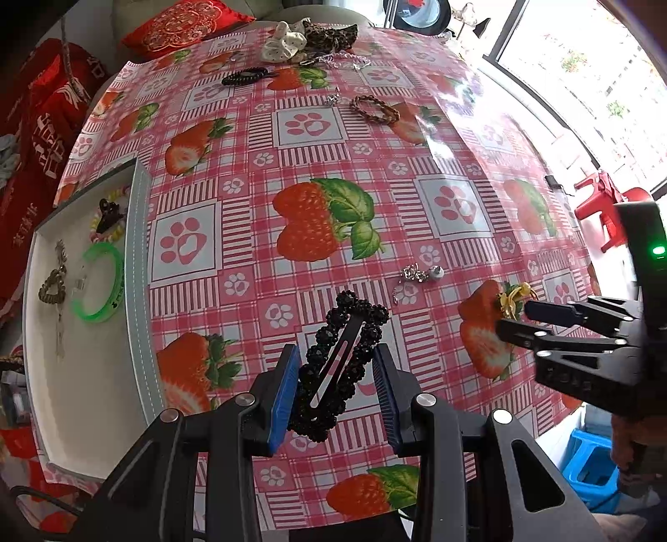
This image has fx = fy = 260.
Considering only the black beaded hair clip at (309, 420) and the silver hair clip at (411, 273), is the silver hair clip at (411, 273) in the background or the foreground?
=> The background.
Sweeping across the picture rightward, which of the silver hair clip at (411, 273) or the black beaded hair clip at (309, 420) gets touched first?
=> The black beaded hair clip.
Scanning the image column by column from right to left, which do you reach first, the black beaded hair clip at (309, 420) or the silver hair clip at (411, 273)?
=> The silver hair clip.
When a scanner sweeps this picture from top to bottom, does it reach the silver hair clip at (411, 273) earlier than the black beaded hair clip at (309, 420)?
=> Yes.
